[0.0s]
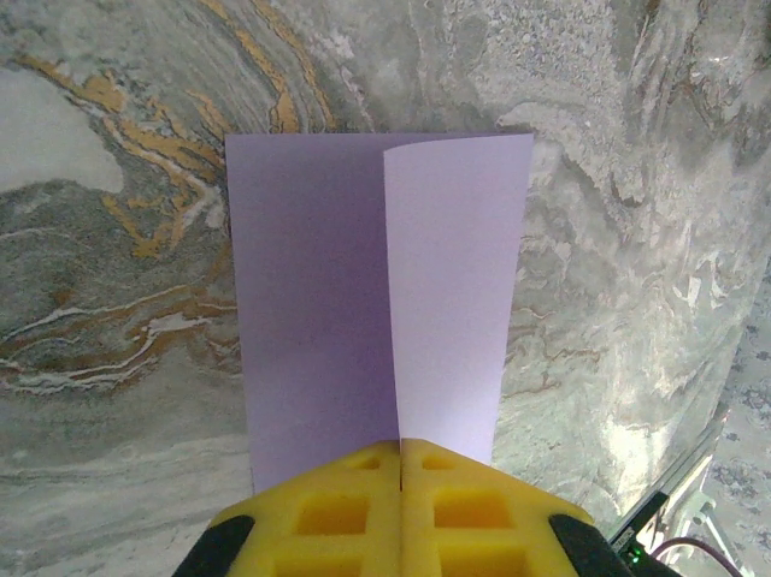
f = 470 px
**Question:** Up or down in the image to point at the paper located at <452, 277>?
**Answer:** up

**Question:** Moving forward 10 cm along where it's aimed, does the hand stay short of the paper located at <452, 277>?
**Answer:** no

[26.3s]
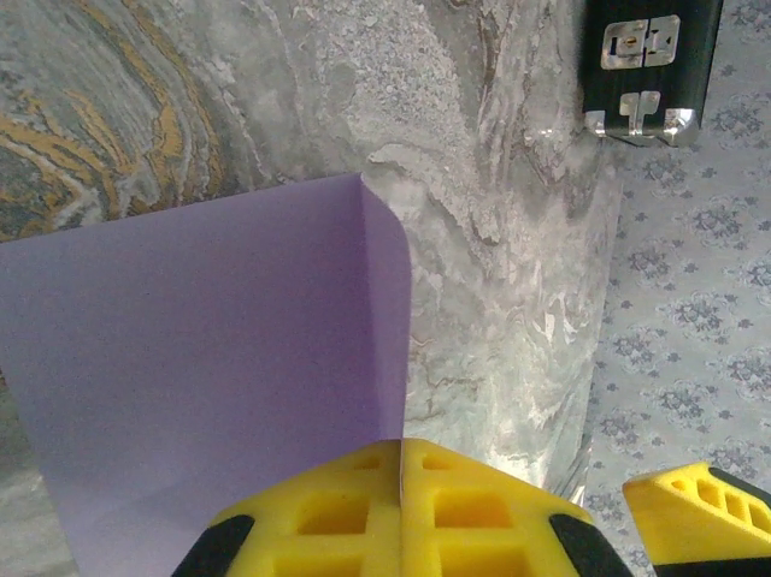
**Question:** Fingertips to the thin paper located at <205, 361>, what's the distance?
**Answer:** 5.1 cm

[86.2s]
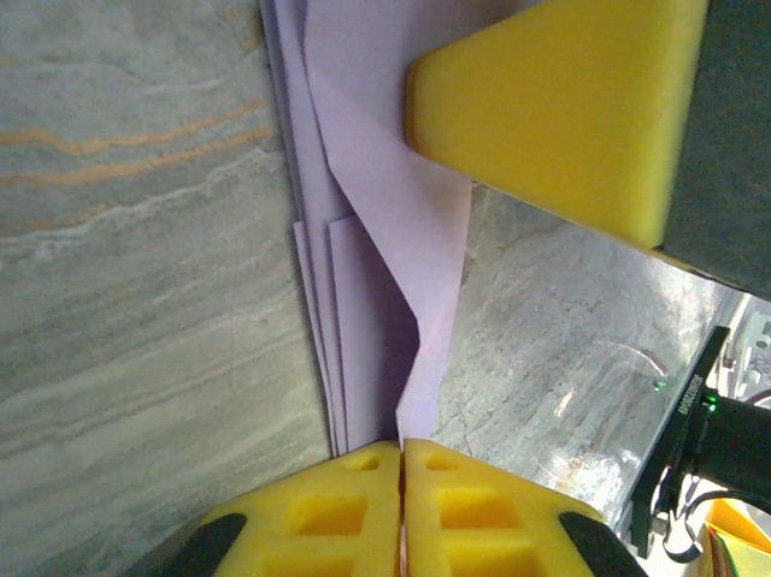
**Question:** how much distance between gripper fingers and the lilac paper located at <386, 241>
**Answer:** 4.5 cm

